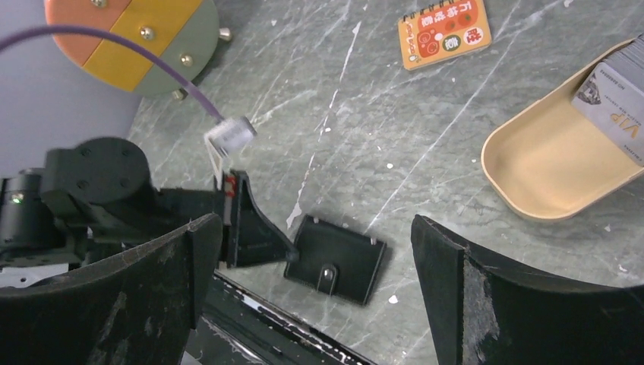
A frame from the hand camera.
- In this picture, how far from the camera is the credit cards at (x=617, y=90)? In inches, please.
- Its depth is about 11.1 in.
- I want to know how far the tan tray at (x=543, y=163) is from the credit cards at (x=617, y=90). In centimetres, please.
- Approximately 8.5 cm.
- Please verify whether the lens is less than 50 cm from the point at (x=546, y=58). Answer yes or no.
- Yes.
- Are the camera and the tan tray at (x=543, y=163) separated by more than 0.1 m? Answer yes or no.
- Yes.
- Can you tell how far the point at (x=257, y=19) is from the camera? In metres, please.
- Roughly 0.614 m from the viewpoint.
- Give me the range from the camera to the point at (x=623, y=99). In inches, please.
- I'd say 11.1 in.
